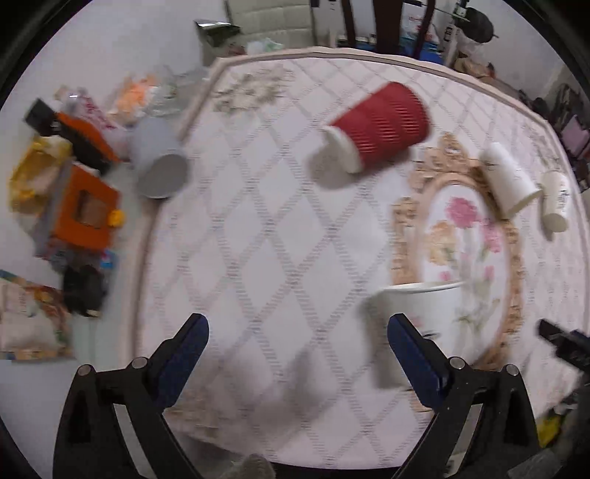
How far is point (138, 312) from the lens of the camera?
0.817 ft

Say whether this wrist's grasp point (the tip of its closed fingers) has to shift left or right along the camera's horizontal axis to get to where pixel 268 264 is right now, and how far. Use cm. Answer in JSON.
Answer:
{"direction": "left", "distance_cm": 3.0}

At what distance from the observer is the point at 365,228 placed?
0.239m

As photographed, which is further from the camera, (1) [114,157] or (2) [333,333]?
(1) [114,157]

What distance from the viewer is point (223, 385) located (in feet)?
0.706

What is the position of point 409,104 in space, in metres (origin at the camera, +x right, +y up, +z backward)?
(0.121, 0.157, -0.183)

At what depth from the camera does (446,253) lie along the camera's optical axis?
220mm

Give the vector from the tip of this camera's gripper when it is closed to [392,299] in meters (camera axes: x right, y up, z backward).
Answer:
(0.084, -0.009, -0.052)

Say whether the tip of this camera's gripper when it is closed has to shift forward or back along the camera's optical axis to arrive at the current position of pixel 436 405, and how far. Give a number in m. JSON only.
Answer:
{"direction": "back", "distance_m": 0.074}

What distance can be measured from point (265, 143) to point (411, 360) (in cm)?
29.5

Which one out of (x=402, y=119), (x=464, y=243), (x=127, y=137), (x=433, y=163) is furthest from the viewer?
(x=127, y=137)

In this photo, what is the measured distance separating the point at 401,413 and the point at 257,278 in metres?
0.228

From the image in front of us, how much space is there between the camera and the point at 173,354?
74 millimetres

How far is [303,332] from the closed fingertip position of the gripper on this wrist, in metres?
0.104

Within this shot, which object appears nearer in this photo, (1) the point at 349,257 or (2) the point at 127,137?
(1) the point at 349,257

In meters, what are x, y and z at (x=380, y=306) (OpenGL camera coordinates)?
(0.086, -0.058, -0.218)

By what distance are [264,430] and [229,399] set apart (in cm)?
5.5

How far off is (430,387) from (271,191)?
0.249m

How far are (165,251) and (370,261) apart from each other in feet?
0.834

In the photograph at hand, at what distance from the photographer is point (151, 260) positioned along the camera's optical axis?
264 mm

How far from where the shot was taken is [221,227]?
0.261m

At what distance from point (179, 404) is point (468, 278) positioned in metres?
0.390

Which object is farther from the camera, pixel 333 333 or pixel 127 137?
pixel 127 137

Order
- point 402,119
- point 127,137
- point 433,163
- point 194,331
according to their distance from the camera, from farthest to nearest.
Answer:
1. point 127,137
2. point 433,163
3. point 402,119
4. point 194,331

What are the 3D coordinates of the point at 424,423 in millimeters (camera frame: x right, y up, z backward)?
(149, -204, -174)

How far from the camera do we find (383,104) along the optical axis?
192 millimetres

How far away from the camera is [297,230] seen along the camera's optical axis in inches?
9.76
